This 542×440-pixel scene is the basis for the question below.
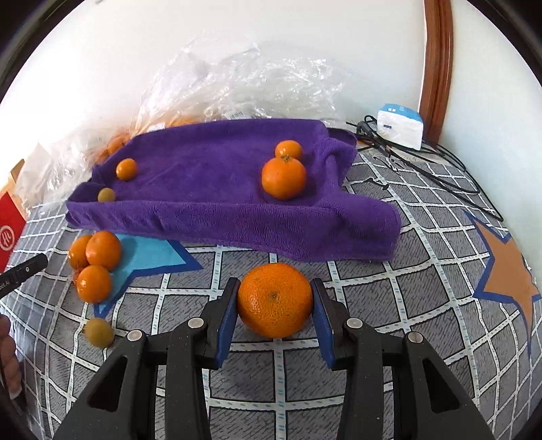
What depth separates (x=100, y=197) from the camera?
0.188 metres

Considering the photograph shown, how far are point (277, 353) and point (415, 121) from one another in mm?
384

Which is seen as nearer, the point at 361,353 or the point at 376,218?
the point at 361,353

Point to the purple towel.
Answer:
(216, 203)

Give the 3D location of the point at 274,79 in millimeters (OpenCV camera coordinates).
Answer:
(0, -276, 308)

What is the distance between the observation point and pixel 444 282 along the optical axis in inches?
4.39

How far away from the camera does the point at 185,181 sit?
0.226 meters

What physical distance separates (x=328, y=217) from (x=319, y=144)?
11.7 centimetres

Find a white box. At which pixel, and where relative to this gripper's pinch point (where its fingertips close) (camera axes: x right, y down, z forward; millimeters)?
(399, 125), offset (216, -220, 154)

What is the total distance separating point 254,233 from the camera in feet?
0.489

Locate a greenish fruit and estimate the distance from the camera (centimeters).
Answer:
(106,194), 19.1 centimeters

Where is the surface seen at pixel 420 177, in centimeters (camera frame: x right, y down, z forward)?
(20.5, -7.4, 23.5)

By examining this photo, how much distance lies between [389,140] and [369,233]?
0.279m

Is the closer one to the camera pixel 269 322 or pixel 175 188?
pixel 269 322

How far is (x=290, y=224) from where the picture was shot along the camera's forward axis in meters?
0.138

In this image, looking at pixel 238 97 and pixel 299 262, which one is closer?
pixel 299 262

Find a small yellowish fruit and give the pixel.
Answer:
(98, 332)

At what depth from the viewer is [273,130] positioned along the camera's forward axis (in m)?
0.278

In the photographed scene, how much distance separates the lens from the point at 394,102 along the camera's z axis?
38.3 centimetres

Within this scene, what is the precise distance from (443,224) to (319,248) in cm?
14.5

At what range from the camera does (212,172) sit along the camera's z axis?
234 millimetres
